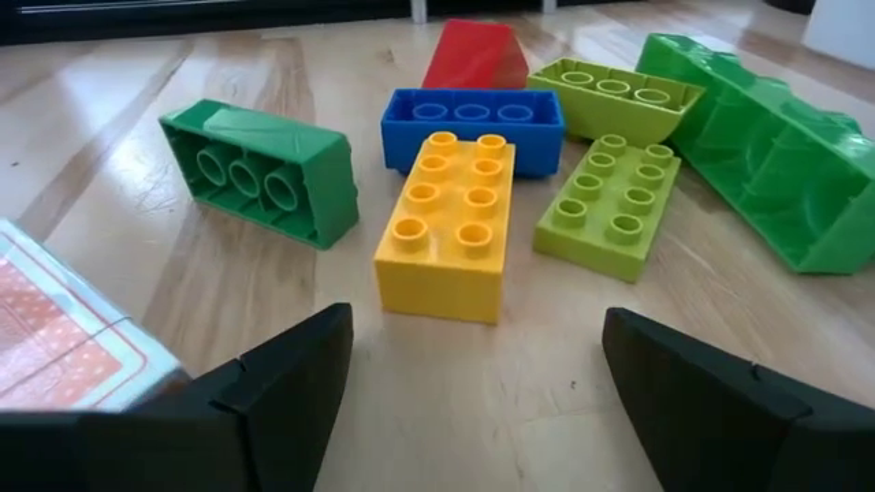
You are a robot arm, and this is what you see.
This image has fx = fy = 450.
What's the approach distance from the fingertips to the yellow brick near 445,224?
1: 2.6 cm
2: 1.4 cm
2
In which direction and by how much should the end effector translate sideways to align with the yellow brick near 445,224?
0.9 cm to the left
Nearer to the end effector: the blue brick near 470,126 or the red brick near 476,58?
1: the blue brick
2: the red brick
1
